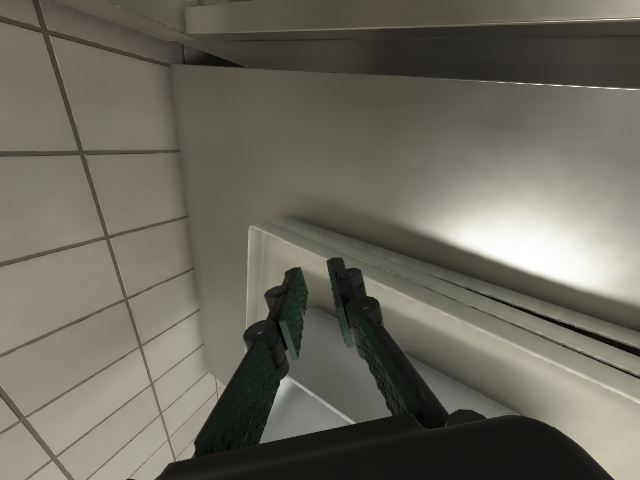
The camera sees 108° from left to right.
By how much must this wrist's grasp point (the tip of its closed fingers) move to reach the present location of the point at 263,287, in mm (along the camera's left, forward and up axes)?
(88, 201, -41)

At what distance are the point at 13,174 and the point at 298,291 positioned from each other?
1.393 feet

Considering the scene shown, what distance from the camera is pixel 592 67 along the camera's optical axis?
0.228 m

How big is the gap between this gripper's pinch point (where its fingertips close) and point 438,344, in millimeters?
172

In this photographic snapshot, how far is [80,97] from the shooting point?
32.6 centimetres

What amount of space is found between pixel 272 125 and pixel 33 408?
0.629m

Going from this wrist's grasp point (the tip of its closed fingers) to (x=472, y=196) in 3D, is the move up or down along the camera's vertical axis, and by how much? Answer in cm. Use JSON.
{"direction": "up", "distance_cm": 8.1}

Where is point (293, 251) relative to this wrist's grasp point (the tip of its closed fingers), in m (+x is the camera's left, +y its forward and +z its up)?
(0.034, 0.143, 0.019)

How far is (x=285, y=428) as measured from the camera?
1.117ft

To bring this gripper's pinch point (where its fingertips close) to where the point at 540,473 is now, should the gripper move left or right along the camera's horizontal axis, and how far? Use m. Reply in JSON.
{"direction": "right", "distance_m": 0.029}

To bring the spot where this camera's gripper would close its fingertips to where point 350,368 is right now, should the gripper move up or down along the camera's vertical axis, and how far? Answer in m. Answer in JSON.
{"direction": "down", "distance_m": 0.097}

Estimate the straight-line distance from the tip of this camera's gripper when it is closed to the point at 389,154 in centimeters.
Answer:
19.0

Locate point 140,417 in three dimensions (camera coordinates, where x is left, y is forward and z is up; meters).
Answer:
(0.469, 0.602, -0.463)

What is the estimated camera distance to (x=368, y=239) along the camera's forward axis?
320 millimetres

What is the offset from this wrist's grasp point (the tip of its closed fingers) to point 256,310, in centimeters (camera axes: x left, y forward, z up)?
(10.5, 22.3, -8.4)

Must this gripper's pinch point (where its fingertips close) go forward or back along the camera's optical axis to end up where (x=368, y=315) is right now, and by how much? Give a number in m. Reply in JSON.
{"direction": "back", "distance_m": 0.067}

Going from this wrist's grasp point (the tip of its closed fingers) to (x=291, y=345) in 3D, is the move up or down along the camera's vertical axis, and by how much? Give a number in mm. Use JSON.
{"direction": "down", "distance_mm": 19}

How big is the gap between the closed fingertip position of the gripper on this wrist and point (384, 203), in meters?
0.171

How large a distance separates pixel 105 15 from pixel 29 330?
1.550 feet

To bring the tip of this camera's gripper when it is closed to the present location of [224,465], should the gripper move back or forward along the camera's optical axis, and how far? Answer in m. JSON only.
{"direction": "back", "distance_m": 0.123}
